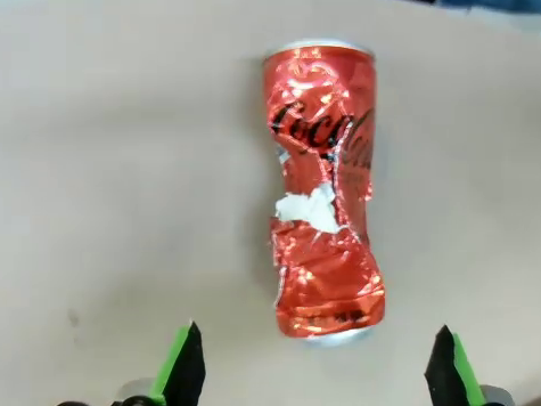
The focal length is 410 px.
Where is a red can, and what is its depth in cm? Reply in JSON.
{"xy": [321, 194], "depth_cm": 16.4}
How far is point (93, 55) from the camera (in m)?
0.17
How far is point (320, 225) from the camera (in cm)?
16.7
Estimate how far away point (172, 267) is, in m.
0.20
